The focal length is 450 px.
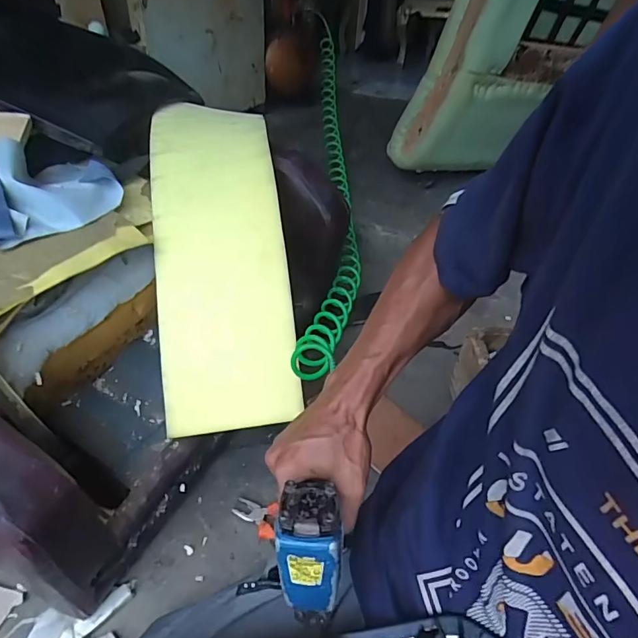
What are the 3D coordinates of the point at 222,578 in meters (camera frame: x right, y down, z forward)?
(-0.146, 0.392, 0.670)

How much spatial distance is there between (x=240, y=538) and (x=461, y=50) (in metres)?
1.284

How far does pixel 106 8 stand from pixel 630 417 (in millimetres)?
1427

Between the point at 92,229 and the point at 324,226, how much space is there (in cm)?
38.0

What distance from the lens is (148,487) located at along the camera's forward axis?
2.027 ft

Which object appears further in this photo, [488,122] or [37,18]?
[488,122]

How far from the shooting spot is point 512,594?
0.314m

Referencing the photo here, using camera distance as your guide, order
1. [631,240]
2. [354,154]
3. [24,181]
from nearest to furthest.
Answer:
[631,240] < [24,181] < [354,154]

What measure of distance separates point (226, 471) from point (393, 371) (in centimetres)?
50.8

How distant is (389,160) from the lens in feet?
4.658

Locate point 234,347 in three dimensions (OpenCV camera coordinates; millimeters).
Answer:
(-133, 45, 695)

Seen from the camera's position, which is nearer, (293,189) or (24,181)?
(24,181)

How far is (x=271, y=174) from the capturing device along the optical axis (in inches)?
30.64

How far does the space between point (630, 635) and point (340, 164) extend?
1.360 metres

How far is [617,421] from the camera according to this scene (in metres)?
0.210

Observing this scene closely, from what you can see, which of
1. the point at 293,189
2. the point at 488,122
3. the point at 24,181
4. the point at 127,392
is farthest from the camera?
the point at 488,122

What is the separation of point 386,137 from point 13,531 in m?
1.483

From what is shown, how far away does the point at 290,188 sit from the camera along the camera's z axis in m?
0.792

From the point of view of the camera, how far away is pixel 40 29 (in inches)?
39.83

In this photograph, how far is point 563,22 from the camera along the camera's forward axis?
137.3 centimetres

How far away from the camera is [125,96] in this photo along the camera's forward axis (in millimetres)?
838

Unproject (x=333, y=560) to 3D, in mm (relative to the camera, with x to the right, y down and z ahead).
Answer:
(10, 171, 319)

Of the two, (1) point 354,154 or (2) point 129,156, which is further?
(1) point 354,154
